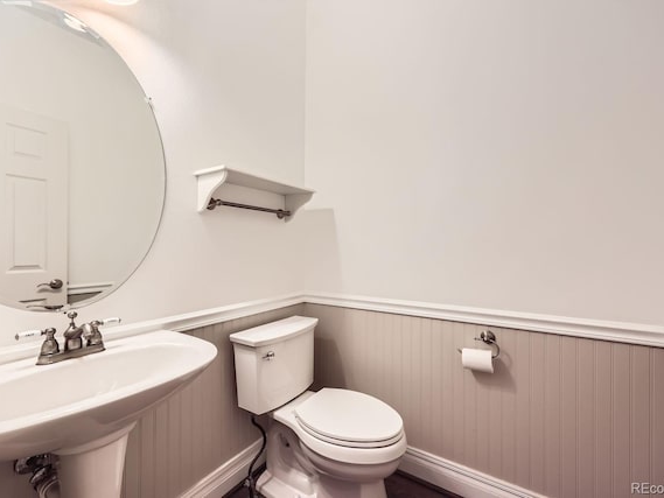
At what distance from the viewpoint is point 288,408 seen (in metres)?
1.38

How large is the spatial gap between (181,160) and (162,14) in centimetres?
55

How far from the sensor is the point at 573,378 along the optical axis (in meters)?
1.20

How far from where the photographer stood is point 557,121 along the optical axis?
1217 mm

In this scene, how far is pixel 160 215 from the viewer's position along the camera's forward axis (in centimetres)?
117

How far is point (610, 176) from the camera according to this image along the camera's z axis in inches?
44.6

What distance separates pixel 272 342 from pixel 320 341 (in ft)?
1.80

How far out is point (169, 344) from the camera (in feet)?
3.34

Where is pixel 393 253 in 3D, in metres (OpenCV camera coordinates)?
(0.32, 0.02, 1.58)

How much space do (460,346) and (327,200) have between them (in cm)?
105

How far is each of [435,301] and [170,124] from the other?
139 cm

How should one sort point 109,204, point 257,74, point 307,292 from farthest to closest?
point 307,292 → point 257,74 → point 109,204

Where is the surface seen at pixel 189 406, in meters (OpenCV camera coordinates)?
(-0.58, 0.64, 1.24)

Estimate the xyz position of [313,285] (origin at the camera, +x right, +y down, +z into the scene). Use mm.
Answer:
(-113, 220, 1860)

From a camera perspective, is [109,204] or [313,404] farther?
[313,404]

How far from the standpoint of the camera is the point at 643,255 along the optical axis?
42.9 inches

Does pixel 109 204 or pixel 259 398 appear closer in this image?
pixel 109 204

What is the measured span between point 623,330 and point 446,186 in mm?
863

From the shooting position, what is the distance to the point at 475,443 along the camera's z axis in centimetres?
138

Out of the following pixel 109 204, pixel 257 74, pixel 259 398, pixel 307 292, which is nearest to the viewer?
pixel 109 204

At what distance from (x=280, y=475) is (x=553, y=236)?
1.59 meters

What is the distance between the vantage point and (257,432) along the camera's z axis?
60.9 inches

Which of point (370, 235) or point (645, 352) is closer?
point (645, 352)
